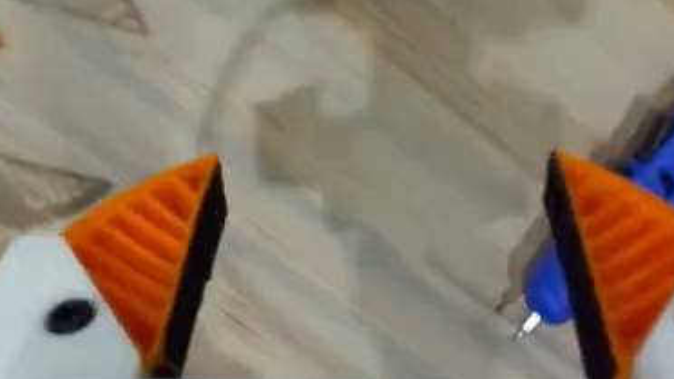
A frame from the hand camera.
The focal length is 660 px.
Tell me how far into the scene the point at x=522, y=82 sits, measured from the camera. In cm, please.
=> 41.1 centimetres
What's the z-distance of the point at x=615, y=71 from the camera? In cm, please.
=> 40.9 centimetres
Tell me the distance between the point at x=394, y=242 and the point at x=125, y=57. In cm, please.
=> 20.5 centimetres
